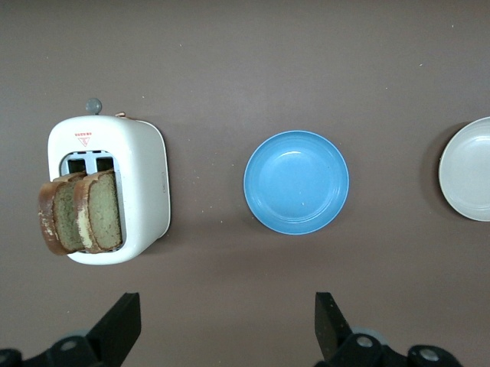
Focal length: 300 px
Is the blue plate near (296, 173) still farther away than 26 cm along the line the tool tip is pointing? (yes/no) Yes
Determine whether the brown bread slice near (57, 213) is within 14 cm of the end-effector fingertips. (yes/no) No
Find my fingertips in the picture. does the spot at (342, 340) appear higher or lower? Lower
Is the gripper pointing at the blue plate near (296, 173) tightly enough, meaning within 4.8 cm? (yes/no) No
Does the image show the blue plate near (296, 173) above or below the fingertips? Above
